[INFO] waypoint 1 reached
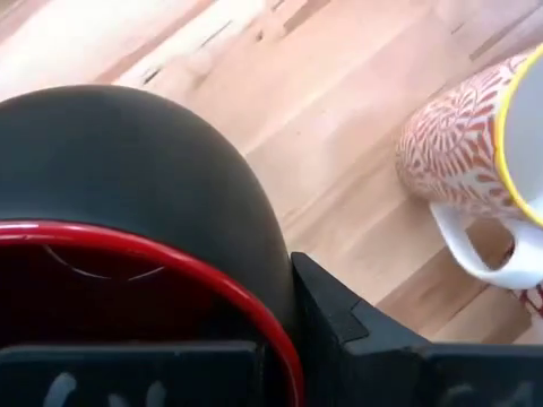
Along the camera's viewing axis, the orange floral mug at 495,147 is 15.1 cm out.
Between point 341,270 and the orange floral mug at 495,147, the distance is 12.7 cm.
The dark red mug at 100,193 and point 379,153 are 21.6 cm apart.
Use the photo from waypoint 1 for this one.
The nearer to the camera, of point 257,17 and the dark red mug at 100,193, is the dark red mug at 100,193.
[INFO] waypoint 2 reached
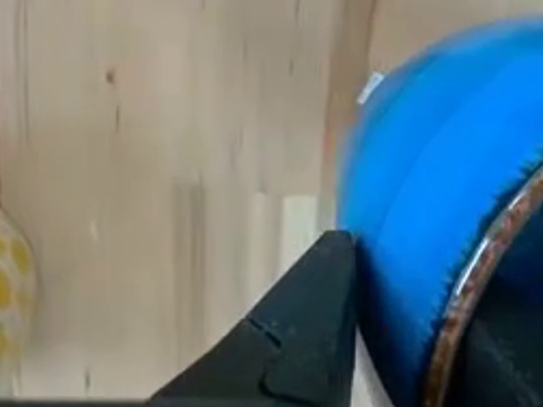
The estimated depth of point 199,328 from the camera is 21.0 cm.
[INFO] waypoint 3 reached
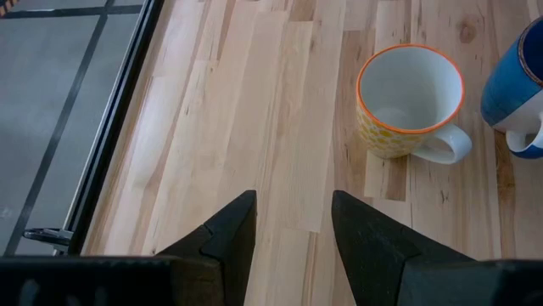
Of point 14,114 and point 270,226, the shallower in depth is point 270,226.
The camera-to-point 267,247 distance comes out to 32.0 cm.
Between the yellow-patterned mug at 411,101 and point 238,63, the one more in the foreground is the yellow-patterned mug at 411,101.
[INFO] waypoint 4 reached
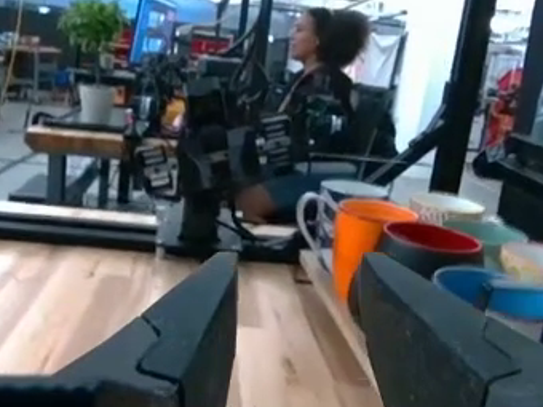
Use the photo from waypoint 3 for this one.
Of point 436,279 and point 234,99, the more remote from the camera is point 234,99.
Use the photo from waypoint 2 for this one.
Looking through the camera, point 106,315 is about 21.1 cm away.
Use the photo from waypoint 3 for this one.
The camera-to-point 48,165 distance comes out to 156.1 cm.
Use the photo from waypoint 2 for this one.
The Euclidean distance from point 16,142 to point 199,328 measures 7.3 cm.
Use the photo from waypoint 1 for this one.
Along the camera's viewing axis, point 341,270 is 25.0 cm out.
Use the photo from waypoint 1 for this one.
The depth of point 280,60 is 23.6 cm.
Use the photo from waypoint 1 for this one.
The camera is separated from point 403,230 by 25.5 cm.
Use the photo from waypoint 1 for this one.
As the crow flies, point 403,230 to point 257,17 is 17.0 cm.
